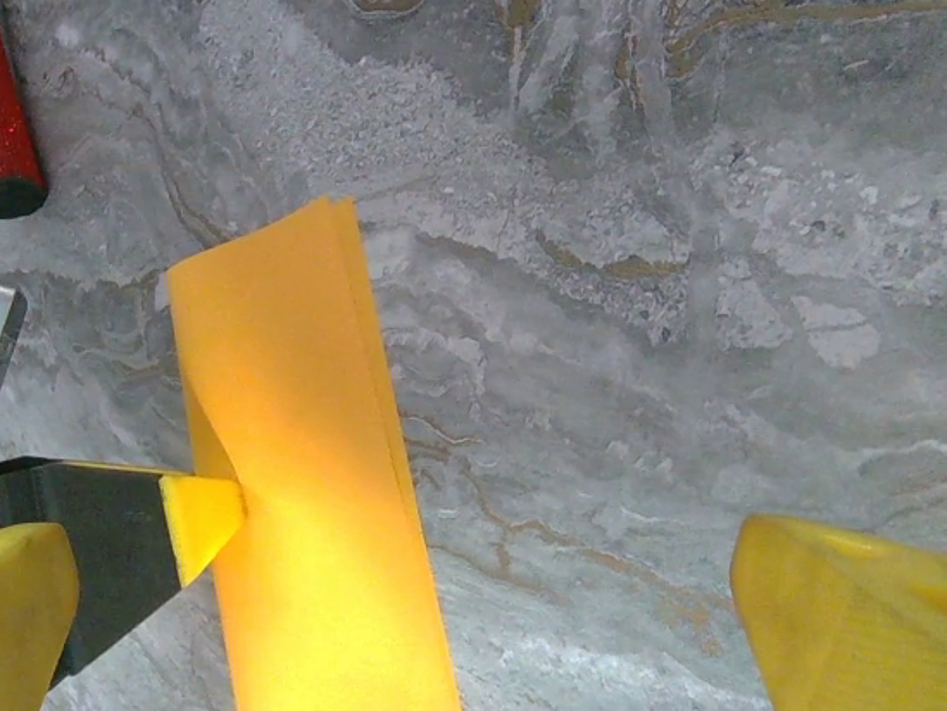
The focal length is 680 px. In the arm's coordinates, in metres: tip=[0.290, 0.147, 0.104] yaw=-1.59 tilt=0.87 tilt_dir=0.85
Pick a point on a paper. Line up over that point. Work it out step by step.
Paper: at (323, 580)
Spot straight below the gripper: (656, 463)
Error right in the picture: about -0.114 m
Error up in the picture: about -0.049 m
Picture right, in the arm's axes = (cos(yaw), sin(yaw)) = (cos(-1.59), sin(-1.59)) = (-0.019, -1.000)
Picture up, in the arm's axes = (-sin(yaw), cos(yaw)) = (1.000, -0.019)
Move = error right * picture right + error up * picture up = -0.114 * (-0.019, -1.000) + (-0.049) * (1.000, -0.019) = (-0.047, 0.115) m
New position = tip + move = (0.290, 0.147) + (-0.047, 0.115) = (0.243, 0.262) m
Distance to move = sqrt((-0.047)^2 + 0.115^2) = 0.124 m
Lined up to begin with (within 0.02 m)? 0.124 >= 0.02, so no
